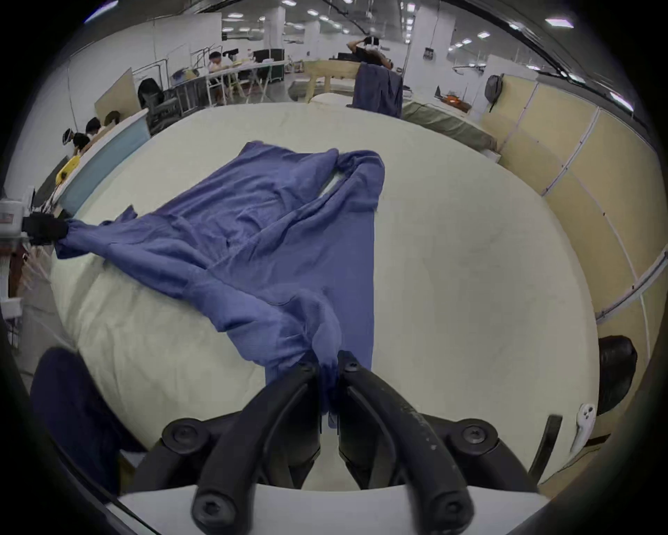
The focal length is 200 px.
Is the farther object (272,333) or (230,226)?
(230,226)

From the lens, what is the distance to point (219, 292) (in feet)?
0.572

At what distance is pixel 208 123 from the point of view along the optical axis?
55.3 centimetres

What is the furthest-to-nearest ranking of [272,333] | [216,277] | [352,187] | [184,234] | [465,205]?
[465,205] → [352,187] → [184,234] → [216,277] → [272,333]

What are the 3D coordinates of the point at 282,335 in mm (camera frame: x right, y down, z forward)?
(-44, 58, 160)

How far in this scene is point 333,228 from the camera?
248mm

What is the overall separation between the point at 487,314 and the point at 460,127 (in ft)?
6.093

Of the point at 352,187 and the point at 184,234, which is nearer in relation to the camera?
the point at 184,234

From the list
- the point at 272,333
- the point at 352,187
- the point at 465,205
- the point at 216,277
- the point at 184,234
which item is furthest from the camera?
the point at 465,205

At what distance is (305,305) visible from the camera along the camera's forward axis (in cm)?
18.7

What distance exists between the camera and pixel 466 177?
45.1 cm

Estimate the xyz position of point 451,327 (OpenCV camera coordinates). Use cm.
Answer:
(15.2, 7.7, 21.9)

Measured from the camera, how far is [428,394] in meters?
0.176

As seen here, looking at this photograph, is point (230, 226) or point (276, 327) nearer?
point (276, 327)

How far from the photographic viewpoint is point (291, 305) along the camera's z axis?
187mm

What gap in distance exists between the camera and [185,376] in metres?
0.155

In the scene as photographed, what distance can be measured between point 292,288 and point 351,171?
25.8cm

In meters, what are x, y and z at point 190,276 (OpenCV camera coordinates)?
(-0.157, 0.009, 0.180)

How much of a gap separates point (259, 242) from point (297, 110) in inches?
28.48

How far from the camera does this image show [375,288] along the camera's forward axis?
24.0cm

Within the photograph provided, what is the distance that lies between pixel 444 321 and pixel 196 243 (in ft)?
1.073

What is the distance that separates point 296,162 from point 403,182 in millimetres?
221
